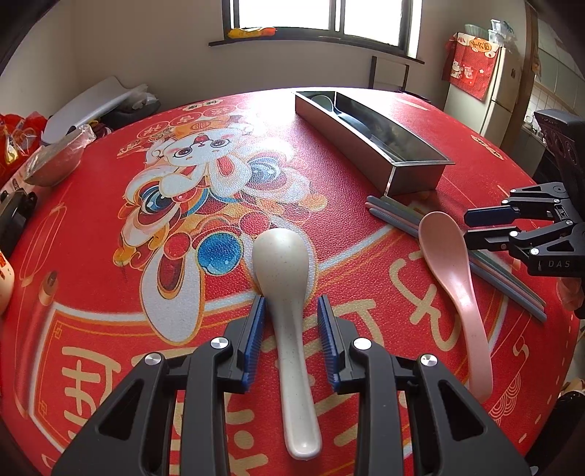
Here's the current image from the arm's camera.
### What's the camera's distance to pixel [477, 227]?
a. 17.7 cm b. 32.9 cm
a

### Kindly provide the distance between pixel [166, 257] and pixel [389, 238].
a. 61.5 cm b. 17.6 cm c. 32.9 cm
b

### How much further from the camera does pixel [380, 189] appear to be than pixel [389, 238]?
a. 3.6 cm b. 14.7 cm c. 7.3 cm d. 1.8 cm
a

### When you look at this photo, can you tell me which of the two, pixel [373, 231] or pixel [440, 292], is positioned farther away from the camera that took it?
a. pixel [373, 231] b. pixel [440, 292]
a

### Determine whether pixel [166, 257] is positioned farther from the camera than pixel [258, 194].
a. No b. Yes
a

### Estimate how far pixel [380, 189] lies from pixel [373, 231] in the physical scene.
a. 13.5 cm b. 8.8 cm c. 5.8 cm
c

